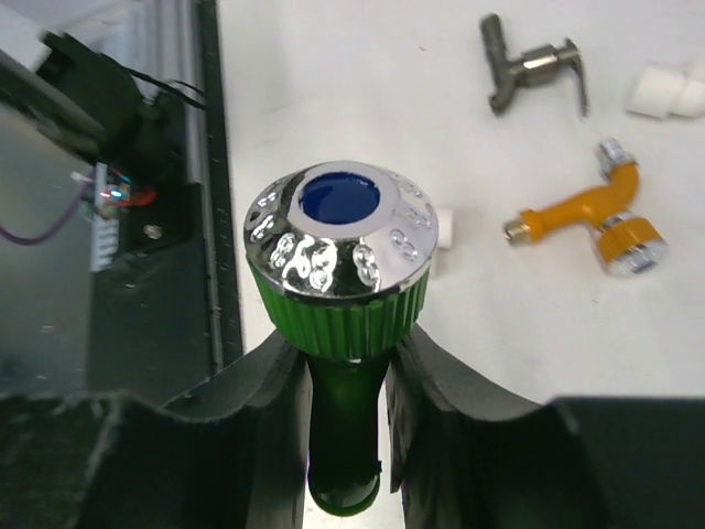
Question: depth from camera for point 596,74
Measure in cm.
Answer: Approx. 37.1 centimeters

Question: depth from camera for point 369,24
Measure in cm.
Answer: Approx. 45.8 centimeters

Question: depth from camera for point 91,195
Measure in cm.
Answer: Approx. 47.8 centimeters

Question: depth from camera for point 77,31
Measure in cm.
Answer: Approx. 59.7 centimeters

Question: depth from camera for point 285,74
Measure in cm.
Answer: Approx. 46.6 centimeters

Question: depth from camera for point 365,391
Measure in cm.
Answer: Approx. 10.4 centimeters

